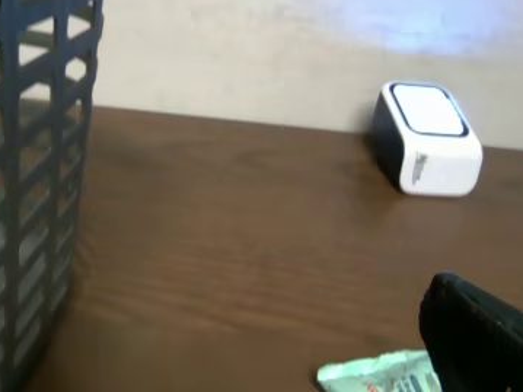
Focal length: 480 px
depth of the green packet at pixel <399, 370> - 0.285 m.
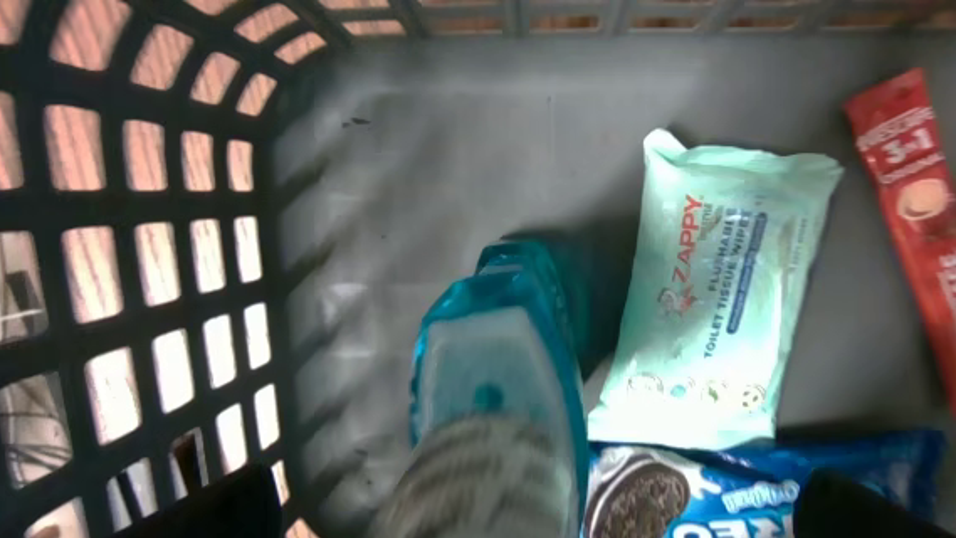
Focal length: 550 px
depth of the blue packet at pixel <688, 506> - 0.233 m.
